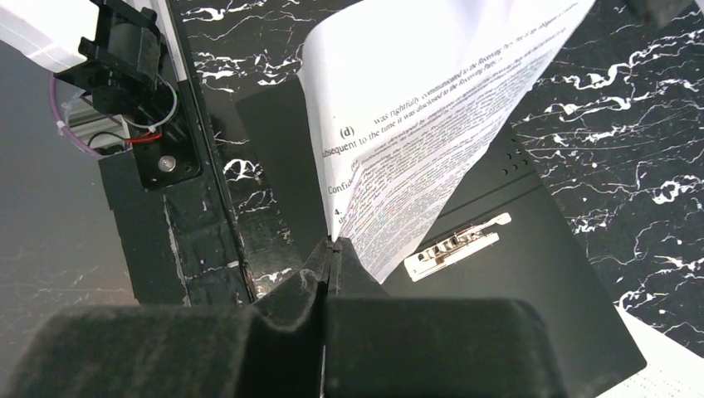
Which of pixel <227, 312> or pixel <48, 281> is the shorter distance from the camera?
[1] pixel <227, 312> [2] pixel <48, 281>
1
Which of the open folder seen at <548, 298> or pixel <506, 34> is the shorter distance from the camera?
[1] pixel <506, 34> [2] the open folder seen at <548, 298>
1
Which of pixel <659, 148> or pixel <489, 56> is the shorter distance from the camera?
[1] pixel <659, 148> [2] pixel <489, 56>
2
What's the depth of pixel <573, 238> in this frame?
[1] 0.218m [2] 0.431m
2
